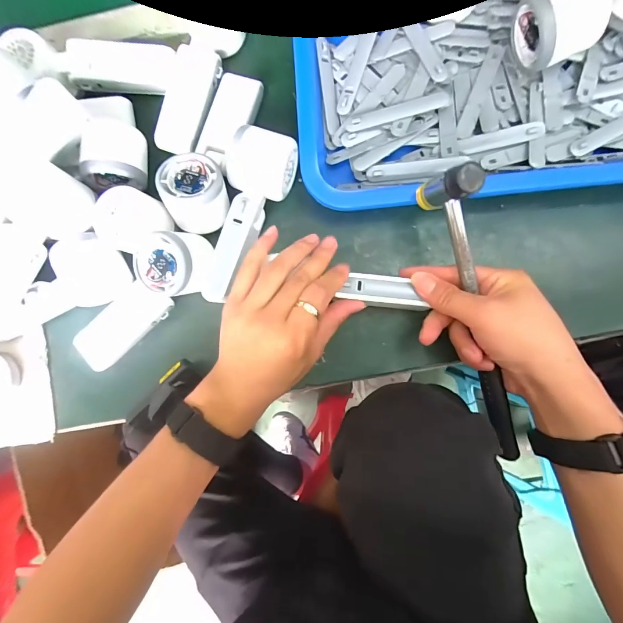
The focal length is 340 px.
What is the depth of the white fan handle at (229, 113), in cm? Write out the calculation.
Edges: (246, 77), (218, 152)
Actual size across the line of sight ≈ 8.3 cm
Size in pixels = √((246 - 218)² + (152 - 77)²) = 80 px
Distance = focal length · actual size / size in pixels = 340 · 8.3 / 80 = 35.3 cm
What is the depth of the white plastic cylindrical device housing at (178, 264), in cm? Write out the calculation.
Edges: (132, 261), (211, 261)
Actual size across the line of sight ≈ 7.4 cm
Size in pixels = 211 - 132 = 79 px
Distance = focal length · actual size / size in pixels = 340 · 7.4 / 79 = 31.8 cm
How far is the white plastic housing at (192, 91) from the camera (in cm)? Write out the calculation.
Edges: (204, 45), (173, 154)
Actual size across the line of sight ≈ 11.6 cm
Size in pixels = √((204 - 173)² + (154 - 45)²) = 113 px
Distance = focal length · actual size / size in pixels = 340 · 11.6 / 113 = 34.9 cm
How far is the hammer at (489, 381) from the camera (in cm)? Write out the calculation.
Edges: (466, 162), (502, 458)
Actual size across the line of sight ≈ 24.5 cm
Size in pixels = √((502 - 466)² + (458 - 162)²) = 298 px
Distance = focal length · actual size / size in pixels = 340 · 24.5 / 298 = 28.0 cm
